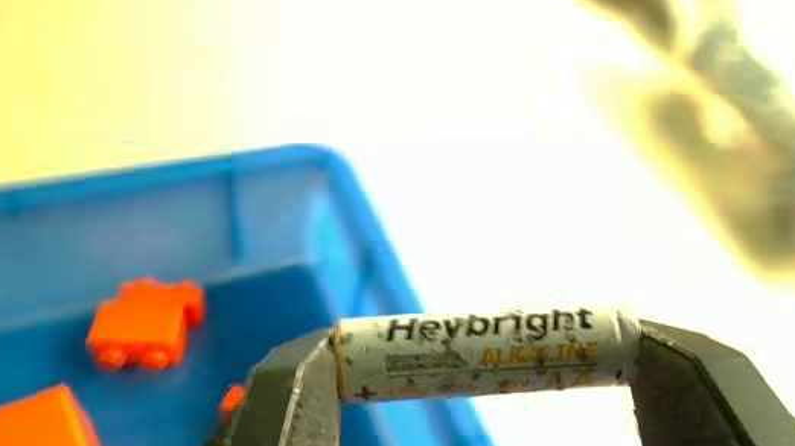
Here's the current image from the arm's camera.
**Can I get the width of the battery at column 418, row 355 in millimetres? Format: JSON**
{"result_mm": 12}

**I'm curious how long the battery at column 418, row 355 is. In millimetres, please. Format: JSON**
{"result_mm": 46}

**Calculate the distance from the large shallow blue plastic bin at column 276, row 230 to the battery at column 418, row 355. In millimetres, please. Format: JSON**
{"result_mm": 171}

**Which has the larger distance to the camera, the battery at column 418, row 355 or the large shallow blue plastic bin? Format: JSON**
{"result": "large shallow blue plastic bin"}

